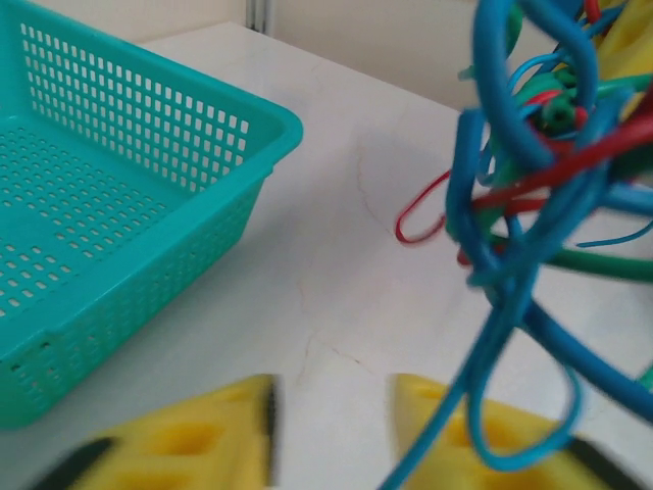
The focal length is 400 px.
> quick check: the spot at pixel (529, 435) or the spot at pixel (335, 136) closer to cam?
Looks like the spot at pixel (529, 435).
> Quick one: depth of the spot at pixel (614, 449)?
I'd say 25.1 cm.
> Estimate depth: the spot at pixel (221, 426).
7.0 cm, roughly.
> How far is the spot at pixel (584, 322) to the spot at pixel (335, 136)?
About 31.4 cm apart.
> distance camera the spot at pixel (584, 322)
Around 32.4 cm.
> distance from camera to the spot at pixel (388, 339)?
28.4 cm from the camera.
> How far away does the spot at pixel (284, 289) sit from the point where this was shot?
Its depth is about 30.0 cm.
